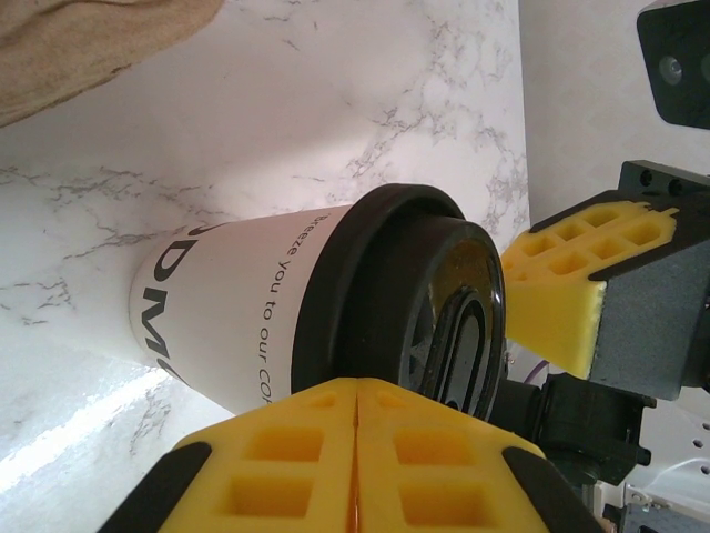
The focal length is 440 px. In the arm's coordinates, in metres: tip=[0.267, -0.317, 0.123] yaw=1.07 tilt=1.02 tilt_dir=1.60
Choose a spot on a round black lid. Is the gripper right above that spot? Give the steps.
Round black lid: pixel (427, 300)
Going straight down, the gripper lands at: (248, 368)
Gap right in the picture ≈ 0.021 m
Gap up in the picture ≈ 0.020 m
Picture right, in the arm's axes = (cos(yaw), sin(yaw)) = (cos(1.07), sin(1.07)) = (0.480, 0.877)
Picture up, in the arm's axes = (-sin(yaw), cos(yaw)) = (-0.877, 0.480)
Move = gap right * picture right + gap up * picture up = 0.021 * (0.480, 0.877) + 0.020 * (-0.877, 0.480) = (-0.007, 0.028) m
Goal = tip + move = (0.267, -0.317) + (-0.007, 0.028) = (0.260, -0.289) m
Length of the move = sqrt((-0.007)^2 + 0.028^2) = 0.029 m
Lined up (within 0.02 m)? 0.029 >= 0.02, so no
